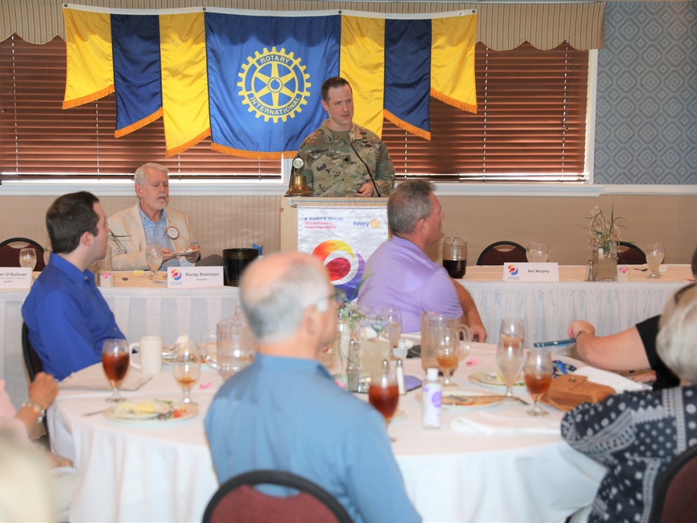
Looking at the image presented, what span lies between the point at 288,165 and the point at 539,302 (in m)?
2.95

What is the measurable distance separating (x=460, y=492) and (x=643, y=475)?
0.41 meters

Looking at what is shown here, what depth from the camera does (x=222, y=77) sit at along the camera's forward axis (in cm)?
620

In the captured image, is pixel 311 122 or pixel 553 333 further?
pixel 311 122

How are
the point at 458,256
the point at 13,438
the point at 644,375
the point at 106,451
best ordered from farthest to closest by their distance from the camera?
the point at 458,256
the point at 644,375
the point at 106,451
the point at 13,438

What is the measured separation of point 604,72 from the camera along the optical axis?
261 inches

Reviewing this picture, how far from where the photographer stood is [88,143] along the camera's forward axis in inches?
253

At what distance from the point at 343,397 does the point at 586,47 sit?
584 cm

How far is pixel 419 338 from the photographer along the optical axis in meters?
2.91

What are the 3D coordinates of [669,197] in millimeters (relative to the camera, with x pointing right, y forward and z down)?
(2884, 6795, -578)

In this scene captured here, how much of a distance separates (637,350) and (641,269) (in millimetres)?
2818

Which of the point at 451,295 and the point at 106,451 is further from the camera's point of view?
the point at 451,295

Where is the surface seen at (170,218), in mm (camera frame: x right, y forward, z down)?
(-1195, 5004, -290)

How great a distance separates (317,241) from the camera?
374 cm

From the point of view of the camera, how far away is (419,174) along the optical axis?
6729 mm

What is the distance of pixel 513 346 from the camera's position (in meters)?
2.09

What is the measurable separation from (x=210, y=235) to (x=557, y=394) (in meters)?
4.87

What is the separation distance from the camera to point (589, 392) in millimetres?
1983

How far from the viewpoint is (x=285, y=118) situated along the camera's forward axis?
6291 mm

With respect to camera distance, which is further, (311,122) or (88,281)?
(311,122)

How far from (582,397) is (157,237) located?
3.47 meters

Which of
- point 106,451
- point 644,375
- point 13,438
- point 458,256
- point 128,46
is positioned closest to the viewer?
point 13,438

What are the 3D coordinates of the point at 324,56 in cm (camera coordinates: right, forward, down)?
(-20, 625, -172)
